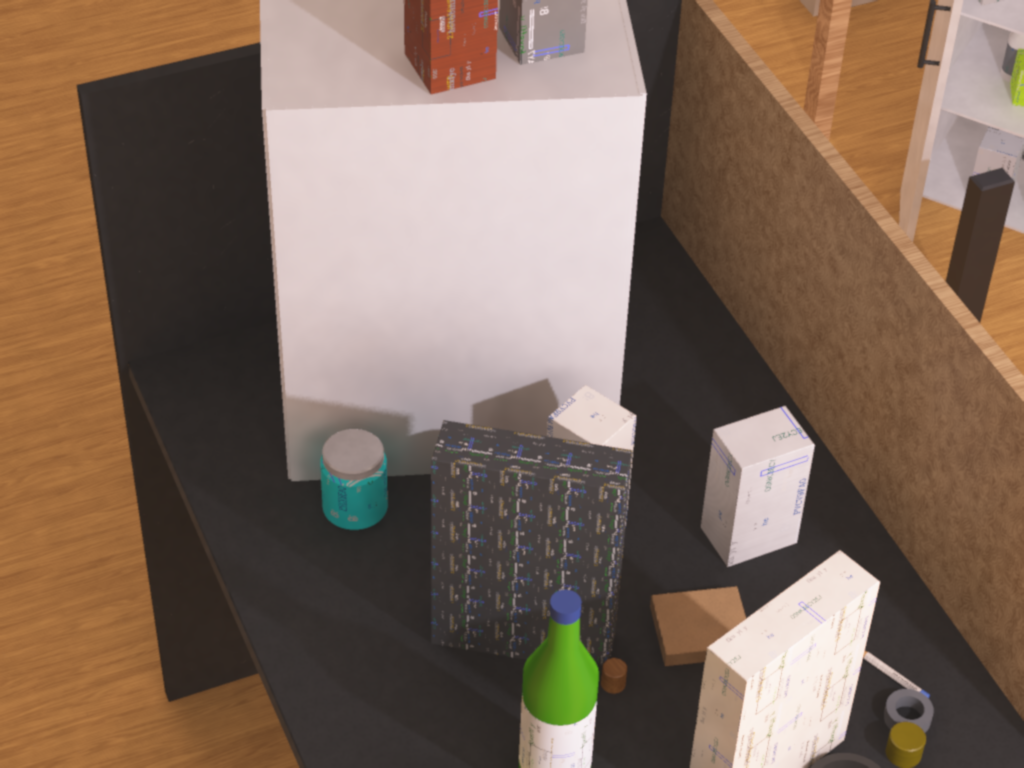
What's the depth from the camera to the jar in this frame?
8.2 feet
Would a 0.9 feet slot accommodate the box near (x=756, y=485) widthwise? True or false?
True
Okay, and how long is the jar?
0.4 feet
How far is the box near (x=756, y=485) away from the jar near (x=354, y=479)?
1.5 feet
